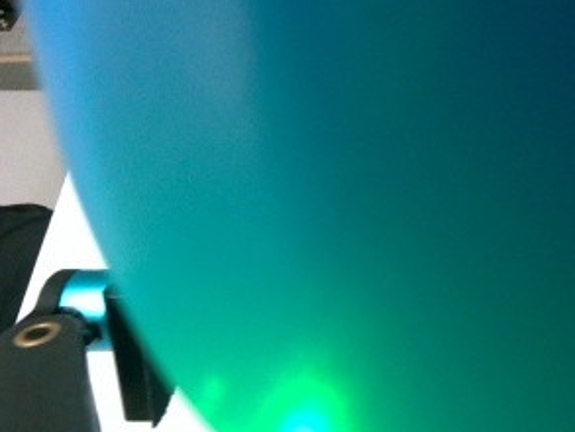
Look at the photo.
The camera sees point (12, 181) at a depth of 111.7 centimeters.
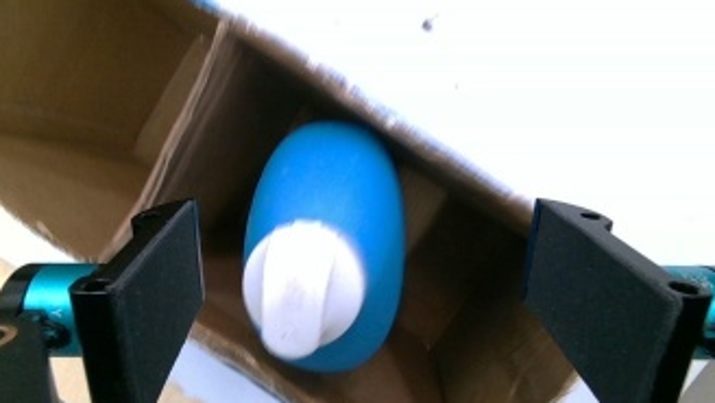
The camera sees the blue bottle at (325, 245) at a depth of 12.2 centimeters.
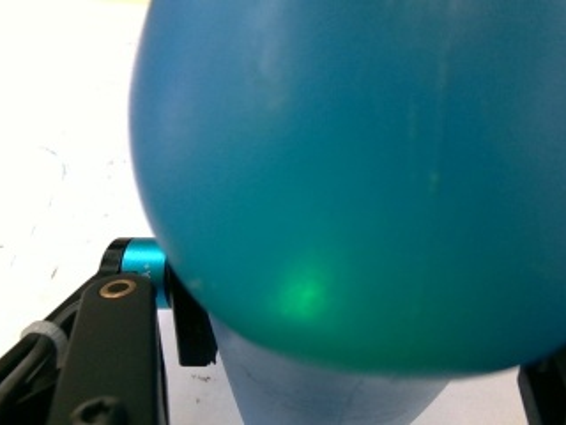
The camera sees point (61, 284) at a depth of 20.0 centimeters.
